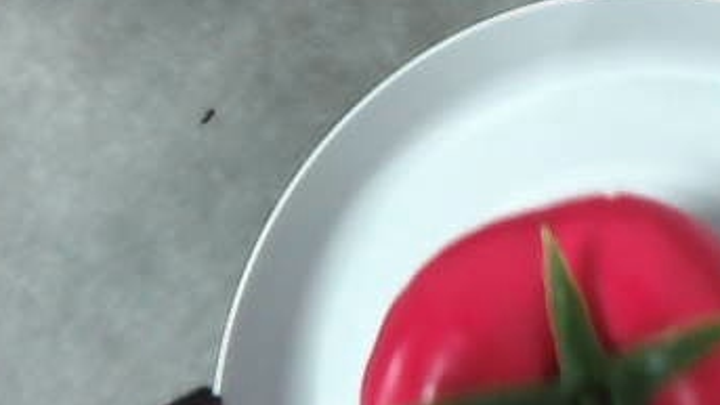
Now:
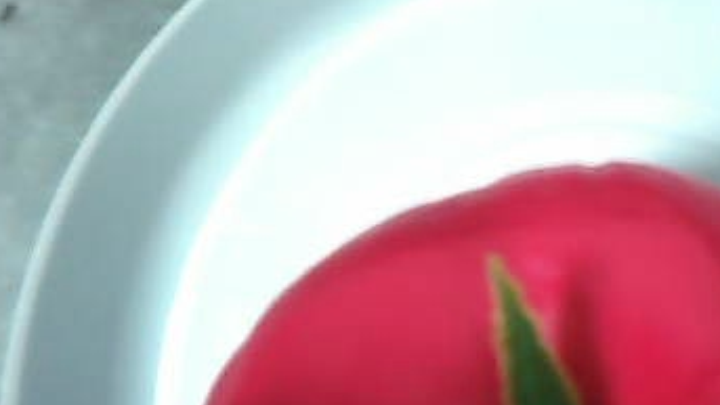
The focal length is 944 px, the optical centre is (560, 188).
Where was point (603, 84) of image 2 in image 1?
[629, 156]
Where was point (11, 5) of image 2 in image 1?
[211, 110]
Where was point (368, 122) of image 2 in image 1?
[469, 184]
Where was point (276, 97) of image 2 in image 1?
[406, 168]
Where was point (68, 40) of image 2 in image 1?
[253, 134]
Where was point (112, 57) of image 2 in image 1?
[285, 145]
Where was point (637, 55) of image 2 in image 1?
[651, 137]
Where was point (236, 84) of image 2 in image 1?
[380, 159]
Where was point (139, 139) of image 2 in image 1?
[316, 195]
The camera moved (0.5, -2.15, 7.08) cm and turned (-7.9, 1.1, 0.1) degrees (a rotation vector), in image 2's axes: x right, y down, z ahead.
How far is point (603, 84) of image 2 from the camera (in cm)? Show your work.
Match in image 1: (629, 156)
Lens distortion: small
Without the rotation = (629, 156) rotated by (7.9, -1.1, -0.1) degrees = (611, 24)
Shift in y = 24 − 84 = -60 px
Pixels from centre = 24 − 188 = -164 px
Depth = (focal length × move down − pixels from centre × move ahead) ÷ shift = (944 × (-2.15) − (-164) × 7.08) ÷ (-60) = (-2029.6 − (-1161.12)) ÷ (-60) = -868.48 ÷ (-60) = 14.5 cm
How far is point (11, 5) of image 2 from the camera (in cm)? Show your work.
Match in image 1: (211, 110)
Lens distortion: small
Without the rotation = (211, 110) rotated by (7.9, -1.1, -0.1) degrees = (182, -24)
Shift in x = 182 − 11 = 171 px
Pixels from centre = 182 − 560 = -378 px
Depth = (focal length × move right − pixels from centre × move ahead) ÷ shift = (944 × 0.5 − (-378) × 7.08) ÷ 171 = (472 − (-2676.24)) ÷ 171 = 3148.24 ÷ 171 = 18.4 cm
